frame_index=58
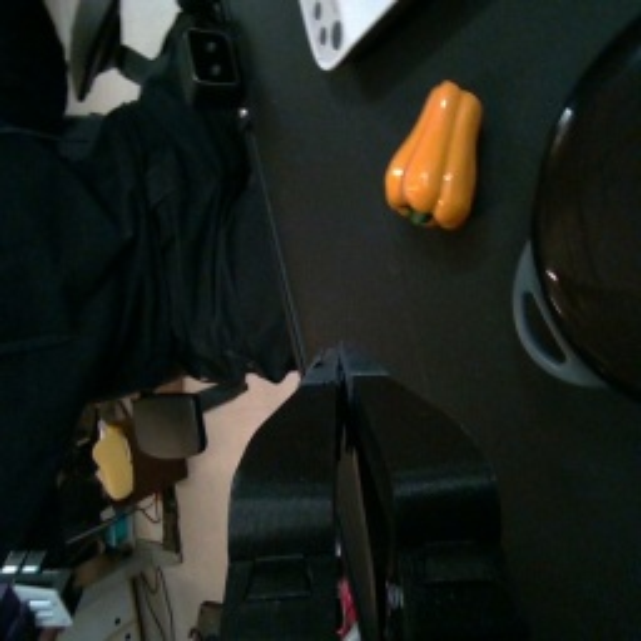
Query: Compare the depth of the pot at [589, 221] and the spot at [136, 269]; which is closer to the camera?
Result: The pot at [589, 221] is closer to the camera.
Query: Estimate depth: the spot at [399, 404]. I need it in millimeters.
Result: It's roughly 98 mm from the lens.
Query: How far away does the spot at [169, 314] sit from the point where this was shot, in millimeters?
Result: About 598 mm.
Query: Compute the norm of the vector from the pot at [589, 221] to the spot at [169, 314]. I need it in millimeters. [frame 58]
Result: That's roughly 560 mm.
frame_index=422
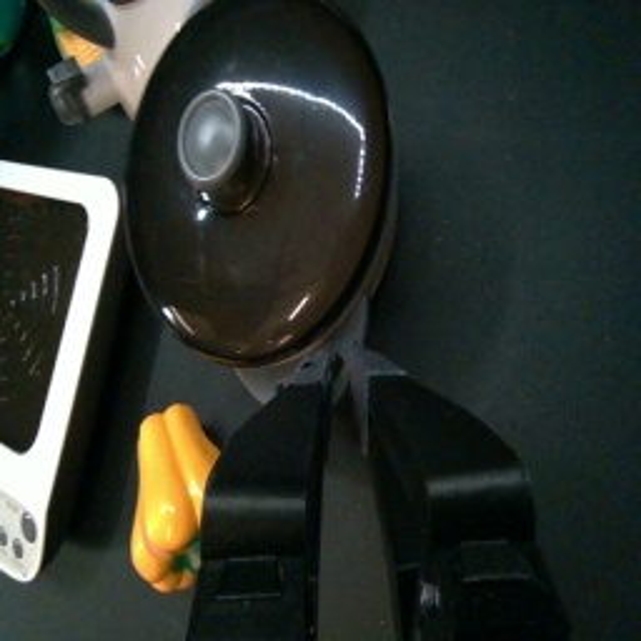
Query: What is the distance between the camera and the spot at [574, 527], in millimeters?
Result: Estimated at 152 mm.
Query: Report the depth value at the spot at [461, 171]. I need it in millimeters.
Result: It's 189 mm away.
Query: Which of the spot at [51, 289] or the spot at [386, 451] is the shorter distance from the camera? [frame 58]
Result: I'd say the spot at [386, 451].
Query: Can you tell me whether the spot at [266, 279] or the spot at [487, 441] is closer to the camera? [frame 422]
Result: The spot at [487, 441] is in front.
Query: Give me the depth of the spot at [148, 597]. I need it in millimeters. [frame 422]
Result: 215 mm from the camera.
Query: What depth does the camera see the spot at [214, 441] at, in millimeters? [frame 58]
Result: It's roughly 1839 mm from the lens.
